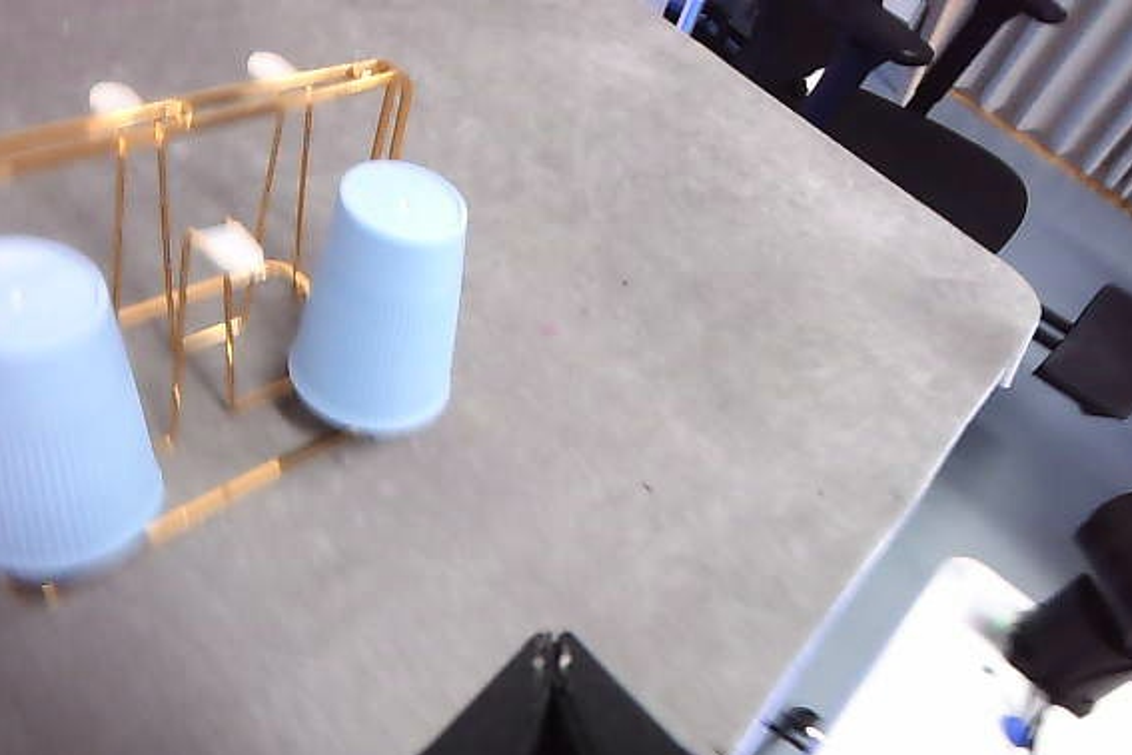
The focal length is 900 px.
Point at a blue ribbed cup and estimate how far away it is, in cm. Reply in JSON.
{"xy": [370, 358], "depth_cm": 41.9}
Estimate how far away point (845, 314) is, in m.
0.68
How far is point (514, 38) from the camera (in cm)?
77.9
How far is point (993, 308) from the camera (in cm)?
74.7
